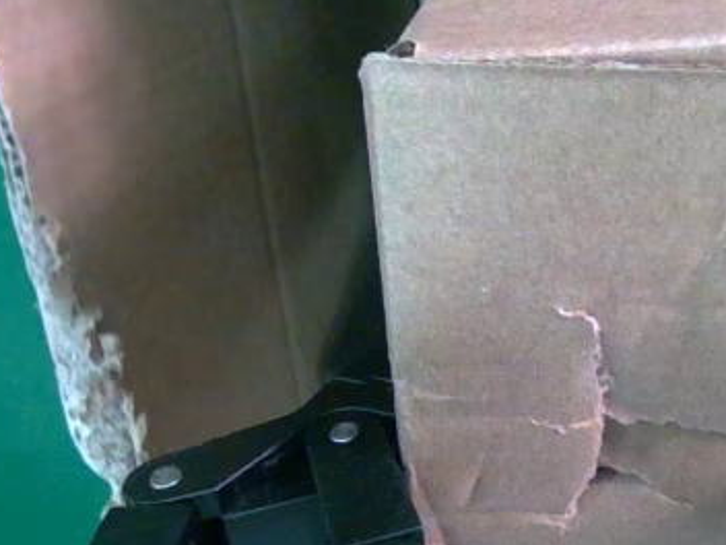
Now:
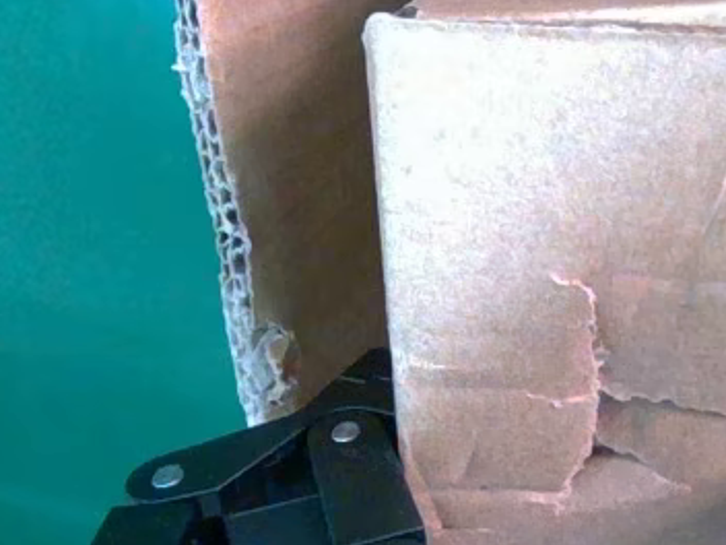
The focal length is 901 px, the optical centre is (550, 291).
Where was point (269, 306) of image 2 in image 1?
[35, 207]
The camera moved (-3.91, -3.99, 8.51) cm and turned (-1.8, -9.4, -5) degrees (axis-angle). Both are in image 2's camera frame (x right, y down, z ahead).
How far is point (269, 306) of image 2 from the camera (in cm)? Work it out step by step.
Same point in image 1: (35, 207)
Lens distortion: small
Corrected for the turn = (35, 207) rotated by (1.8, 9.4, 5) degrees = (224, 150)
Disparity in y = 150 - 306 = -156 px
Pixels from centre = 150 - 291 = -141 px
Depth = (focal length * move down - pixels from centre * move ahead) / disparity = (901 * (-3.99) - (-141) * 8.51) / (-156) = (-3594.99 - (-1199.91)) / (-156) = -2395.08 / (-156) = 15.4 cm
